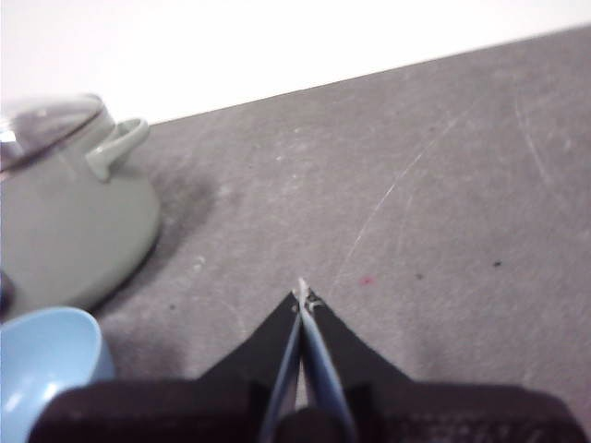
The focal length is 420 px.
Tell me how much farther the gripper must advance to line up with the plate @ [45, 365]. A rough figure will do.
Answer:
about 11 cm
Please tell me how far I should go up or down in the gripper's own frame to center on the plate @ [45, 365]. A rough figure will do.
Answer:
down: 12 cm
By how much, and which way, is the plate @ [45, 365] off to the side of the gripper? A rough figure will do.
Answer:
left: 17 cm
